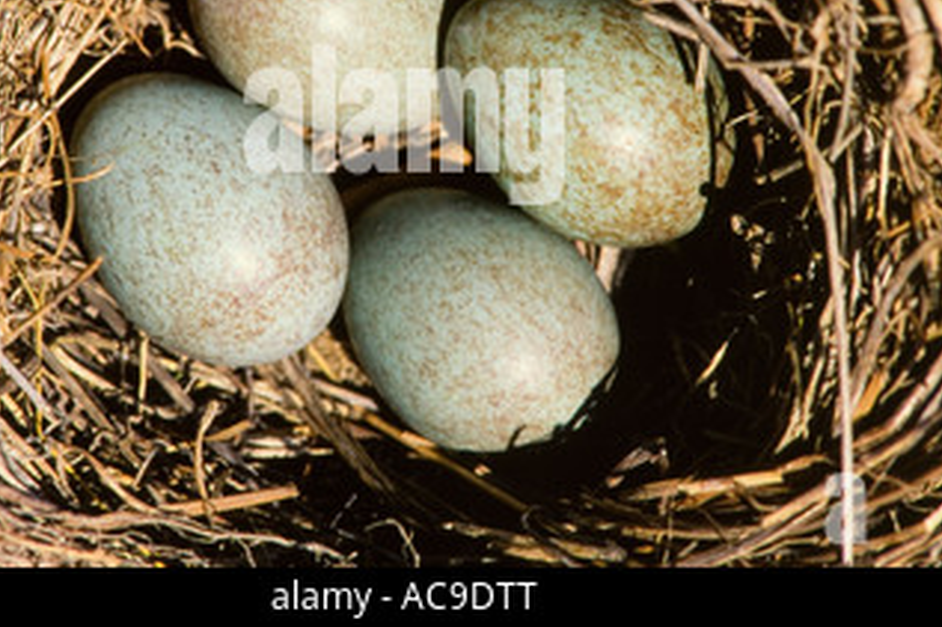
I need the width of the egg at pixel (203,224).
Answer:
I'd say 0.021 m.
